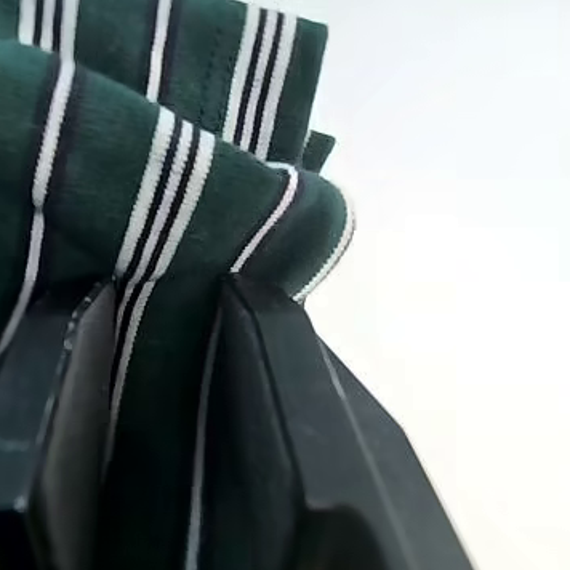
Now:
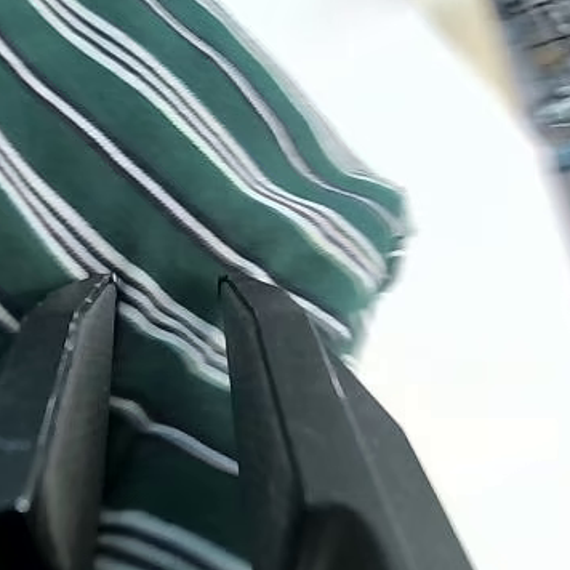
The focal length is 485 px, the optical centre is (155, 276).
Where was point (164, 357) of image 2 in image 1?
moved
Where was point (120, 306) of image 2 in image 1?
moved
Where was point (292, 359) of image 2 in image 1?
on the gripper
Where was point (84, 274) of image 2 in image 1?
moved
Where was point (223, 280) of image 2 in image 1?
on the gripper
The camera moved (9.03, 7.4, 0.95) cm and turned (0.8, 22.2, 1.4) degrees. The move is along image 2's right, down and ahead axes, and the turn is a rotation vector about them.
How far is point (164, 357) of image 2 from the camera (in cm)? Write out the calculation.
Match in image 1: it moved, so can't triangulate
Depth ≈ 9.8 cm
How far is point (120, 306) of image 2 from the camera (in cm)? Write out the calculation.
Match in image 1: it moved, so can't triangulate
Depth ≈ 9.8 cm
